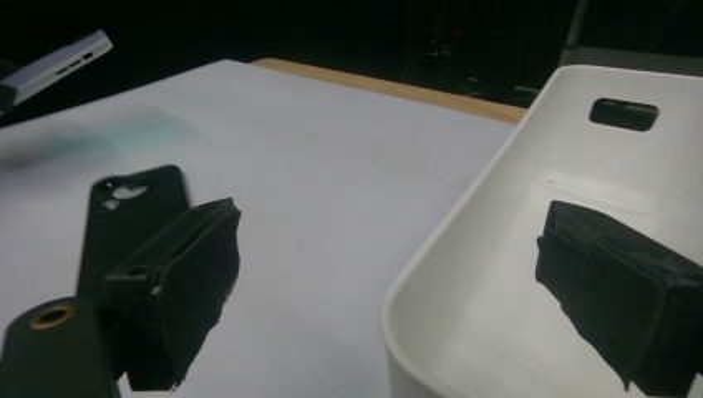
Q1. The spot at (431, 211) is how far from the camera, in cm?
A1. approx. 28.8 cm

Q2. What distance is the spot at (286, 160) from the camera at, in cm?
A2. approx. 36.5 cm

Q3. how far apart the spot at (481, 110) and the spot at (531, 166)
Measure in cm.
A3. approx. 23.3 cm

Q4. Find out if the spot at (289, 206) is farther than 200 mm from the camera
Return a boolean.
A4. true

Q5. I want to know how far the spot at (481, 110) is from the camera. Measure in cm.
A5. approx. 48.3 cm

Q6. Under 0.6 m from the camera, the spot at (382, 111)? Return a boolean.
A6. true

